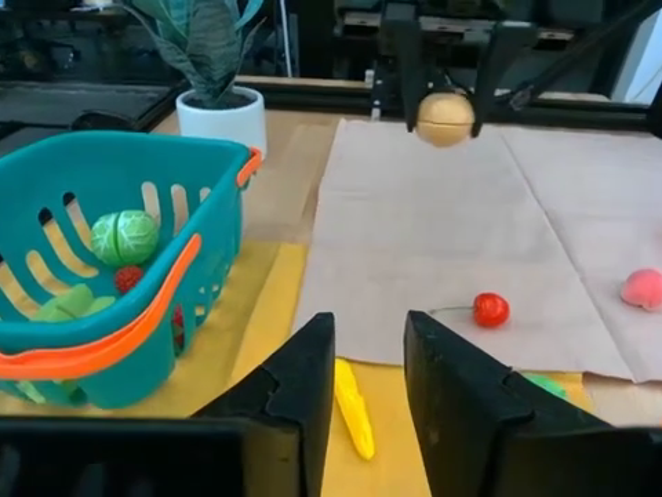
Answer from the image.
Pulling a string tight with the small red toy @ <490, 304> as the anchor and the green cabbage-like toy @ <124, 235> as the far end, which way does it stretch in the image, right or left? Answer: left
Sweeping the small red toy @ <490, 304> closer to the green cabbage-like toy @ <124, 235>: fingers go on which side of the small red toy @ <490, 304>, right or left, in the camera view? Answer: right
